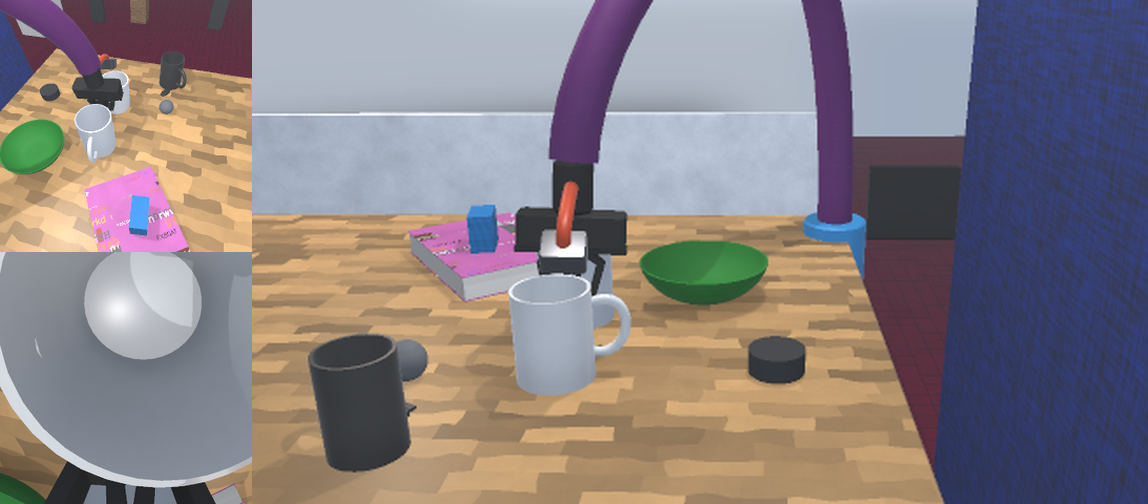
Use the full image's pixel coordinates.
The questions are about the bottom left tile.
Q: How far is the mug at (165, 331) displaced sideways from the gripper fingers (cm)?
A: Right 2.1 centimeters
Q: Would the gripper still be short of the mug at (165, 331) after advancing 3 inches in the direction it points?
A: No
